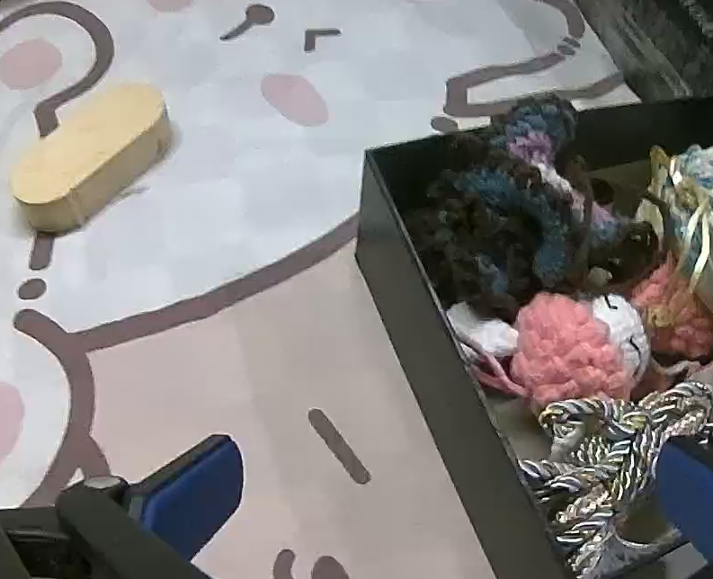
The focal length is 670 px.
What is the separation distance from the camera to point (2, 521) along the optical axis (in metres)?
0.088

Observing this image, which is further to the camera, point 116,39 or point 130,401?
point 116,39

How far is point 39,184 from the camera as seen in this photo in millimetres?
290

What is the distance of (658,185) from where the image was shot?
0.240 meters

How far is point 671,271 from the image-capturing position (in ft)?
0.792

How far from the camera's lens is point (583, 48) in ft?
1.305

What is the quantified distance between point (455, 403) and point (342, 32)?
0.253 meters

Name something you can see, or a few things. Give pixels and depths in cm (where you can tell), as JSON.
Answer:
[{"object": "wooden case", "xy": [92, 158], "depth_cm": 29.9}, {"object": "black box", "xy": [424, 262]}]

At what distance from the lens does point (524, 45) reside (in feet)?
1.282

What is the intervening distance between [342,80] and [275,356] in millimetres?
169

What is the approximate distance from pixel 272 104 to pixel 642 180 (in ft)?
0.651

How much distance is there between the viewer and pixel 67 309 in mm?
281

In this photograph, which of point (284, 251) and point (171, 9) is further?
point (171, 9)

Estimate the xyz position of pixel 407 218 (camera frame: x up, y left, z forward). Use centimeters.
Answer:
(2.8, -2.0, 26.6)

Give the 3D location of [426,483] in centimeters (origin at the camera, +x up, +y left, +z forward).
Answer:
(-7.4, -2.6, 24.8)

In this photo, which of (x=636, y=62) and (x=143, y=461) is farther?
(x=636, y=62)

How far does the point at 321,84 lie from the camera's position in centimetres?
35.9

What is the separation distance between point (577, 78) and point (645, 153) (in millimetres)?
97
